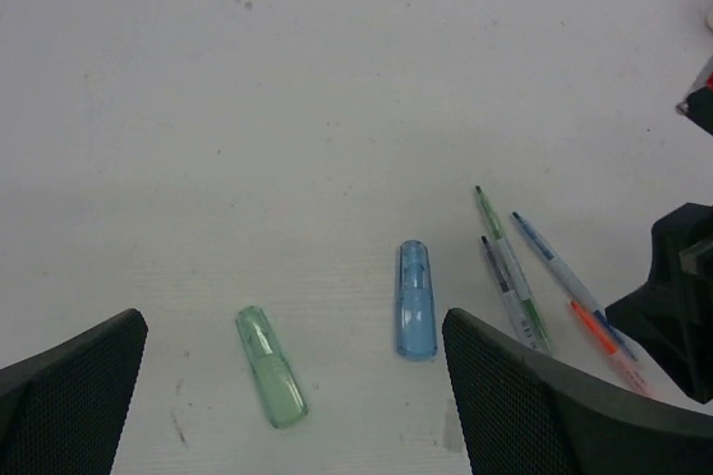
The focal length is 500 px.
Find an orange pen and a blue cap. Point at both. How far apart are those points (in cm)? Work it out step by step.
Orange pen: at (621, 361), depth ≈ 35.8 cm
Blue cap: at (417, 342), depth ≈ 34.3 cm
Offset in the image plane ≈ 15.3 cm
Depth offset = 35.8 - 34.3 = 1.5 cm
Straight-line distance = √(offset in the image plane² + depth offset²) = √(15.3² + 1.5²) = 15.4 cm
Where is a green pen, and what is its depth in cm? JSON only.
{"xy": [493, 224], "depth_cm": 37.5}
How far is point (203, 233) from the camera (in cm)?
36.7
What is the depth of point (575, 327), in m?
0.364
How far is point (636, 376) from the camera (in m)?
0.357
